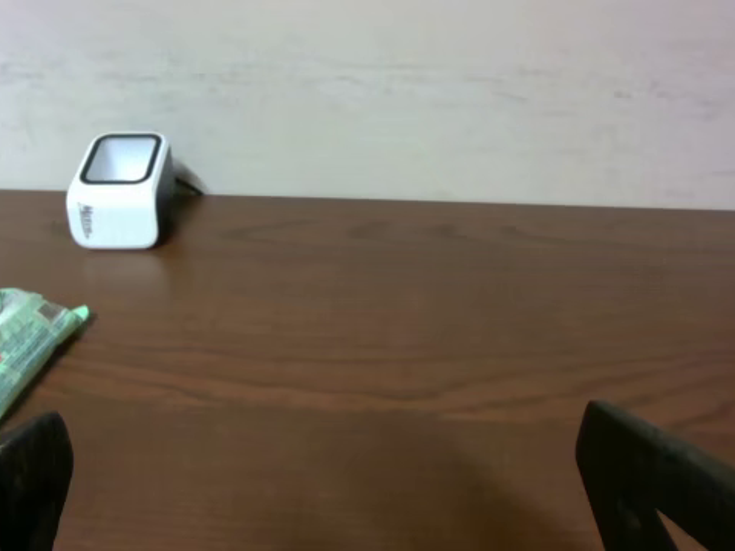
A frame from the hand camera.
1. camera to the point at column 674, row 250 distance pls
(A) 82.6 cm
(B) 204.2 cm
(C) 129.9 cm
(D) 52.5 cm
(D)
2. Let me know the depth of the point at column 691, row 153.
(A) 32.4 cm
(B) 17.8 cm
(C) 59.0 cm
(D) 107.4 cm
(C)
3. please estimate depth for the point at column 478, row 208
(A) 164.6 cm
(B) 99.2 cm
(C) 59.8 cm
(C)
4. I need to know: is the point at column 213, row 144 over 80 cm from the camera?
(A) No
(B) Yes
(A)
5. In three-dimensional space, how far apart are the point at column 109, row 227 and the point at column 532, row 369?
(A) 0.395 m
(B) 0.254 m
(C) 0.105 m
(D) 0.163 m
(A)
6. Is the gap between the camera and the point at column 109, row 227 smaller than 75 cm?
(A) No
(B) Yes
(B)
